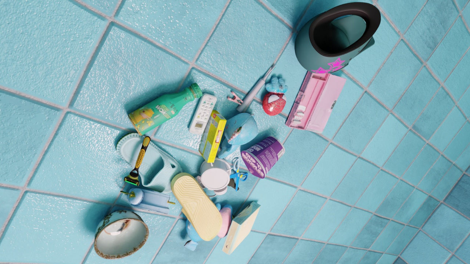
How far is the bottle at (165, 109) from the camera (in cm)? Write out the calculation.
Edges: (133, 126), (199, 87)
Real span across the view: about 21.4 cm
Span in the image = sqrt((199 - 133)^2 + (126 - 87)^2) = 77 px
Focal length: about 340 px
Depth = focal length * real span / span in the image = 340 * 21.4 / 77 = 94.5 cm
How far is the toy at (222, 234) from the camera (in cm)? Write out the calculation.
Edges: (184, 245), (232, 217)
Real span across the view: about 20.3 cm
Span in the image = sqrt((232 - 184)^2 + (245 - 217)^2) = 56 px
Depth = focal length * real span / span in the image = 340 * 20.3 / 56 = 123.2 cm
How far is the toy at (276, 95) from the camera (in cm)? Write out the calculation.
Edges: (278, 77), (271, 116)
Real span across the view: about 13.2 cm
Span in the image = sqrt((278 - 271)^2 + (116 - 77)^2) = 40 px
Depth = focal length * real span / span in the image = 340 * 13.2 / 40 = 112.2 cm
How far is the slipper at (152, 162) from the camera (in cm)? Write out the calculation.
Edges: (116, 146), (170, 187)
Real span across the view: about 20.3 cm
Span in the image = sqrt((170 - 116)^2 + (187 - 146)^2) = 68 px
Depth = focal length * real span / span in the image = 340 * 20.3 / 68 = 101.5 cm
